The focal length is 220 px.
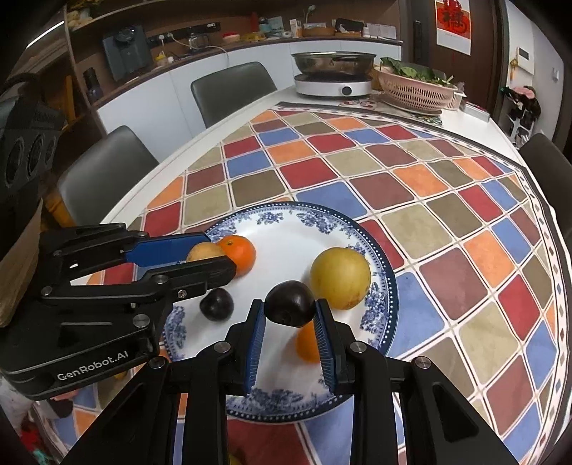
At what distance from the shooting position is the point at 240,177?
320 millimetres

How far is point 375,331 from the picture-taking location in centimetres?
15.1

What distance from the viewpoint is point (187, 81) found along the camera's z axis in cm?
75.5

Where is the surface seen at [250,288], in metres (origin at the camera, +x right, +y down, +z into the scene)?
(-0.036, 0.038, 0.200)

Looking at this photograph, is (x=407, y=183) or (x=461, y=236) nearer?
(x=461, y=236)

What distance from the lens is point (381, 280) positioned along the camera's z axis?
0.577 ft

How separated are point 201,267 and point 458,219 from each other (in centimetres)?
28.9

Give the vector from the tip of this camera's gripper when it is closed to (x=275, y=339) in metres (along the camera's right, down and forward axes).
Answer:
(-0.013, 0.039, 0.039)

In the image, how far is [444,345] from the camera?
0.141 m

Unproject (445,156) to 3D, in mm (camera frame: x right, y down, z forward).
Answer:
(289, -167, 308)

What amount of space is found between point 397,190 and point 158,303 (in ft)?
0.936

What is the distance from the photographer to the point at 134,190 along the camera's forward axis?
1.203 feet

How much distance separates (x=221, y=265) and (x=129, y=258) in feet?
0.205

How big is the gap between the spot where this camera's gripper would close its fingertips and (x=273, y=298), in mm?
21

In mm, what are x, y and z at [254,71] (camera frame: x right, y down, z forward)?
(-145, -720, 690)

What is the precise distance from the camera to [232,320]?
182 mm

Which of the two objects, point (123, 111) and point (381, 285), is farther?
point (123, 111)

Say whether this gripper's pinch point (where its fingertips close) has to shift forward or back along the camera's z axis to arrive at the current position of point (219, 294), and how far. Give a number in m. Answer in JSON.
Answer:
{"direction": "forward", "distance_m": 0.045}

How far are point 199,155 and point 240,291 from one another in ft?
1.090

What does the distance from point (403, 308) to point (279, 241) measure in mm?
138

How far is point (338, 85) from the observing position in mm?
467

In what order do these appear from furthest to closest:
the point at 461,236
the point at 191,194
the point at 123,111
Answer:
1. the point at 123,111
2. the point at 191,194
3. the point at 461,236

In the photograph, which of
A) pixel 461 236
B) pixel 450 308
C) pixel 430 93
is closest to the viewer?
pixel 450 308

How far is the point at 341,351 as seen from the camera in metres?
0.074

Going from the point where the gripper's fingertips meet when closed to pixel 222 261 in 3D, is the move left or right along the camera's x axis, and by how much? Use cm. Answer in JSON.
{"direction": "left", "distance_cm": 3.8}

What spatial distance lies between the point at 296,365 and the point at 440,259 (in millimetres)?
176
